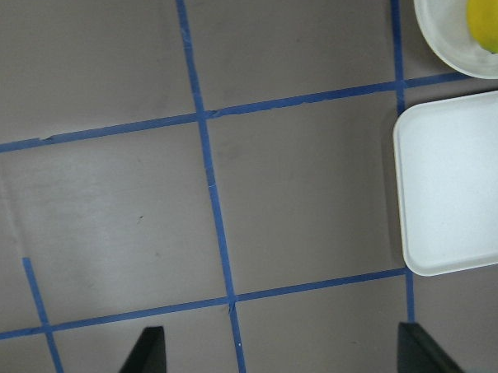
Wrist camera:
Operator: how much do i slide the jaws over and up or down so they're lined up on the lemon
Answer in metres. A rough figure will do.
Robot: 0.23 metres right, 0.22 metres up.
Operator: In this picture, how far from the camera is the lemon? Answer in metres. A rough figure will do.
Robot: 0.39 metres.
